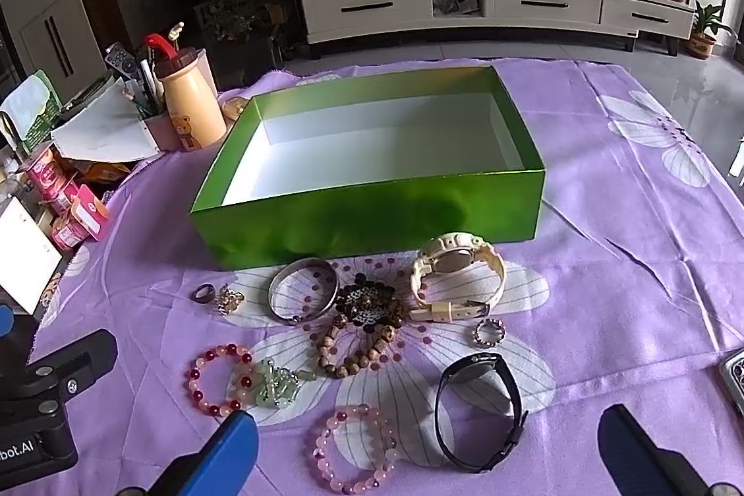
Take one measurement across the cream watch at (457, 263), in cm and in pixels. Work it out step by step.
True size ≈ 6.1 cm
Endpoints: (456, 320), (459, 232)
Apparent size = sqrt((459 - 456)^2 + (320 - 232)^2) = 88 px
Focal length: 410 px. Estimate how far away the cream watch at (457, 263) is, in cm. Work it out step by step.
Depth = focal length * true size / apparent size = 410 * 6.1 / 88 = 28.4 cm
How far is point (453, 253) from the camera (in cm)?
28.7
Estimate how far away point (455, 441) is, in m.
0.24
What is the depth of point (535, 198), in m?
0.29
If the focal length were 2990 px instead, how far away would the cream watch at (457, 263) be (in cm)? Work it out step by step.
Depth = focal length * true size / apparent size = 2990 * 6.1 / 88 = 207.3 cm
